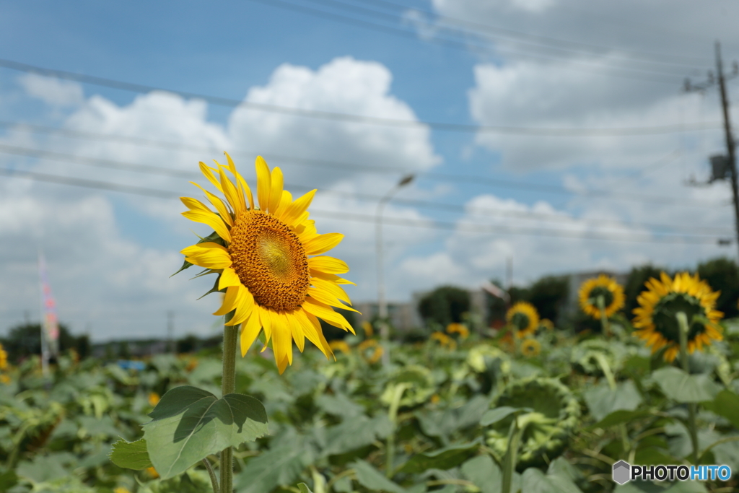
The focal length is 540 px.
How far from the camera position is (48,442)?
367cm

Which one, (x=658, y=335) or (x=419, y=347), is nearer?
(x=658, y=335)

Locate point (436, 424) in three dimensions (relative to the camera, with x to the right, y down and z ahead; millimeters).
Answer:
(347, 923, 2797)

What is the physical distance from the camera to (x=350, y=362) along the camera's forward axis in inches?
201

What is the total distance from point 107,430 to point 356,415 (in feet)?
4.46

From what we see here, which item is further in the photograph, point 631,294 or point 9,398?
point 631,294

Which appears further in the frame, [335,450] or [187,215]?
[335,450]

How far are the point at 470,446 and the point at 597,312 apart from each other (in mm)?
4649

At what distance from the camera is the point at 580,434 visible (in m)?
2.68

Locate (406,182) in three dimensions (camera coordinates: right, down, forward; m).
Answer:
(1.27, -2.19, 18.34)

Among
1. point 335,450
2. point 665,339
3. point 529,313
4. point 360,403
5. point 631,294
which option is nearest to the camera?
point 335,450

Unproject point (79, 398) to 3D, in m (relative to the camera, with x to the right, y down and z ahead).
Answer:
(-2.07, 1.09, 3.84)

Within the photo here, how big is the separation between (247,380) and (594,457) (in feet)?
6.41

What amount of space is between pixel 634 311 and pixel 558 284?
40.1 metres

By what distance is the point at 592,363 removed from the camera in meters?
3.19

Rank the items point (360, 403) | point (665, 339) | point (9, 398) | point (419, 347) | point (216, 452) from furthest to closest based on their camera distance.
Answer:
point (419, 347)
point (9, 398)
point (360, 403)
point (665, 339)
point (216, 452)

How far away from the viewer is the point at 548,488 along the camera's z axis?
1.47m

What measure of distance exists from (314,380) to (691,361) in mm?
2185

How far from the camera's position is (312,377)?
11.8 ft

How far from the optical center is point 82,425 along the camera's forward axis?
320 cm

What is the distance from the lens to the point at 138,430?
3.59m

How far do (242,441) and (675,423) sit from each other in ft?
8.41

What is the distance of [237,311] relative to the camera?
41.0 inches
